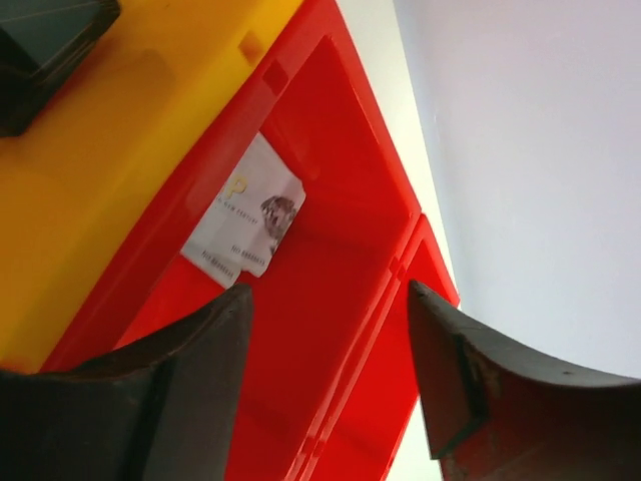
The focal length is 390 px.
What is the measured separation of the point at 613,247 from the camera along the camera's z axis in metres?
0.370

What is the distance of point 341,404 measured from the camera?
0.169 m

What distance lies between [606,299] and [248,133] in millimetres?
481

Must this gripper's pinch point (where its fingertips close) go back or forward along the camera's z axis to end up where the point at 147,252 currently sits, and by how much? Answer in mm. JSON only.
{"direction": "back", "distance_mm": 62}

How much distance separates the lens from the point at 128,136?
0.083 m

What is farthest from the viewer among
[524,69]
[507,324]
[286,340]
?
[507,324]

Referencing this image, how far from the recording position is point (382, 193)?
0.177 metres

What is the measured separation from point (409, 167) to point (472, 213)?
132mm

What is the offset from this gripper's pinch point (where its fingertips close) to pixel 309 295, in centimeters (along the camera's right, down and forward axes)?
(-0.9, 0.7, 4.3)

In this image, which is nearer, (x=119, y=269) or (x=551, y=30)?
(x=119, y=269)

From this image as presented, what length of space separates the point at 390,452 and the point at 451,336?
0.645 ft

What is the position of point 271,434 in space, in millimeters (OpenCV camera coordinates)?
(-22, 81, 162)

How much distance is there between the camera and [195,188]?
9.3 centimetres

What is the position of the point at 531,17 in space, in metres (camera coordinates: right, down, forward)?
(0.135, -0.147, 0.253)

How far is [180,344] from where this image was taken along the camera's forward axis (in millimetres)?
86

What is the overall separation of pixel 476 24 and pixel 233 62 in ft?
0.820

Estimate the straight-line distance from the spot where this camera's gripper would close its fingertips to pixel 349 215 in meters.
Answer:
0.062

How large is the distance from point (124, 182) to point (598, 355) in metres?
0.642

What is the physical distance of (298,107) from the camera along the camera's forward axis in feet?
0.505

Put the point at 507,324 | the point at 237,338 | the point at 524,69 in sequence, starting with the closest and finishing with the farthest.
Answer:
1. the point at 237,338
2. the point at 524,69
3. the point at 507,324

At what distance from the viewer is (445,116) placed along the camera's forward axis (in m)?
0.355

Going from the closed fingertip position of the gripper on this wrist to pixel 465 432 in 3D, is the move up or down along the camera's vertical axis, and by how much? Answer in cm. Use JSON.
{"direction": "down", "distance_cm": 2.3}

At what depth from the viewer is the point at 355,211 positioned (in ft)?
0.651

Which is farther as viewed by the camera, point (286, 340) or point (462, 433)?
point (286, 340)

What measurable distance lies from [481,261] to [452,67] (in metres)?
0.276

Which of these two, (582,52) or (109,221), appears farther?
(582,52)

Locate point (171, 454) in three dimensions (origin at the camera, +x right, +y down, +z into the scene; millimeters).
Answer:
(-30, 42, 76)
